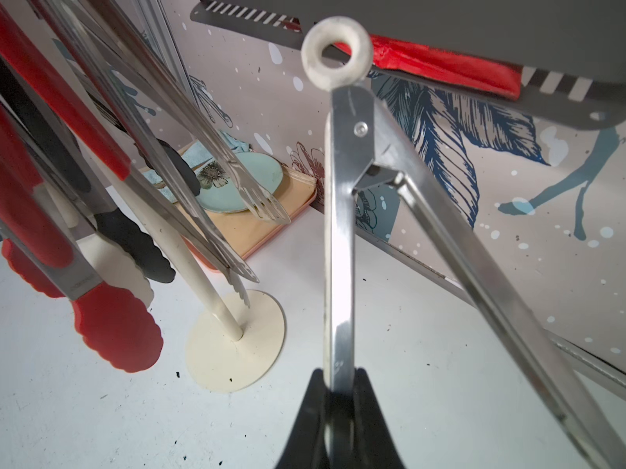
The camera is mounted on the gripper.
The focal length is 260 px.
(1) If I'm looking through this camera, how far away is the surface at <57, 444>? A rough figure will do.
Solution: 0.35 meters, roughly.
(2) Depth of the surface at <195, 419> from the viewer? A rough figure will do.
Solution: 0.34 meters.
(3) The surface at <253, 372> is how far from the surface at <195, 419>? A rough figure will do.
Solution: ~0.08 meters
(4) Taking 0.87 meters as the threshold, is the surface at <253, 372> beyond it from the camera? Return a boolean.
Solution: false
